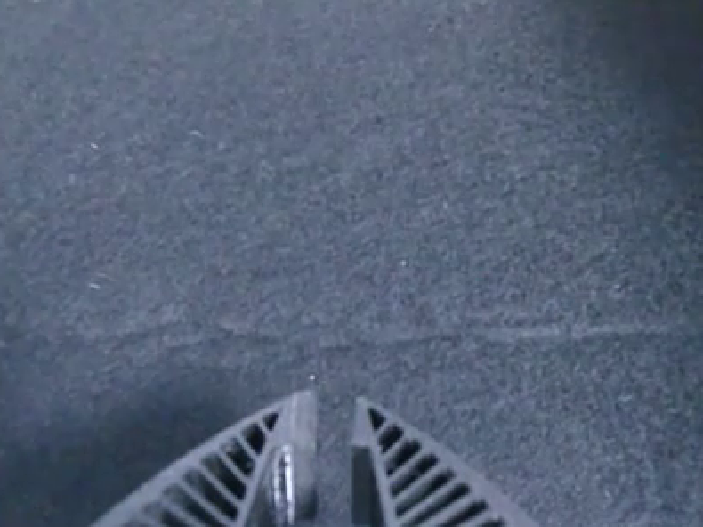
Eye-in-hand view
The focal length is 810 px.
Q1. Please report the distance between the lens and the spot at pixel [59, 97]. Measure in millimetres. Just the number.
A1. 210

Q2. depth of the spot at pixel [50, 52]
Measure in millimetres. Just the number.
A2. 217

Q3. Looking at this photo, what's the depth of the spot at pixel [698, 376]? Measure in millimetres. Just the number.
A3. 173

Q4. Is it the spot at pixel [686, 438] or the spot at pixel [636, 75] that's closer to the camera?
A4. spot at pixel [686, 438]

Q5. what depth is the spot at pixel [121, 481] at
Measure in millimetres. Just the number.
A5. 160

